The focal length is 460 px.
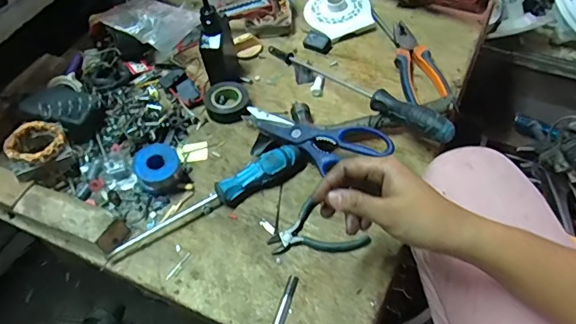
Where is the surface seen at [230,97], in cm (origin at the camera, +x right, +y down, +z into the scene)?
(-8.1, -9.1, 65.3)

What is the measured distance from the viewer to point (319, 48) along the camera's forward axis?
700mm

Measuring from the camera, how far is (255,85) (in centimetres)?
67.5

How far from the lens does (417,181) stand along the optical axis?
385 mm

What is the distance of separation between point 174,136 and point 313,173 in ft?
0.650

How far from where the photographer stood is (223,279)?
0.508 m

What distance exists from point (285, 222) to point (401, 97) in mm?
248

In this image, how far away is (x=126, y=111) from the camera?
0.609m

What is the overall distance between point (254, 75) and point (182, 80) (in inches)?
4.13

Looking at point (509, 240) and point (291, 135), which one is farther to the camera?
point (291, 135)

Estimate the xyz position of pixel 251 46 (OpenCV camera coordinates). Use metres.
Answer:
(-0.056, -0.179, 0.709)

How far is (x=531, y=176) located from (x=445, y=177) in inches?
14.89

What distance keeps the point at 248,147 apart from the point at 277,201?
0.303ft

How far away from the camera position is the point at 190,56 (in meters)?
0.724

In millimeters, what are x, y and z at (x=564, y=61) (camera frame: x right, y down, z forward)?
(508, -185, 824)

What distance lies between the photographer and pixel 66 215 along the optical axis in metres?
0.535

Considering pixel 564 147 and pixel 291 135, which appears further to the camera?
pixel 564 147

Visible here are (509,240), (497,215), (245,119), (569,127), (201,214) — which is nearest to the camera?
(509,240)

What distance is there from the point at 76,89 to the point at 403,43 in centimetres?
47.3

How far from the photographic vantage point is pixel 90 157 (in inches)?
24.10

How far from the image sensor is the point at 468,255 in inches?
14.40

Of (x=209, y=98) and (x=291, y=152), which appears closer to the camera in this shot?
(x=291, y=152)

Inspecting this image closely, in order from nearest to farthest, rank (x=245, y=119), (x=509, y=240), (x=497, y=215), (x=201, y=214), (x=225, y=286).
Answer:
(x=509, y=240) → (x=497, y=215) → (x=225, y=286) → (x=201, y=214) → (x=245, y=119)
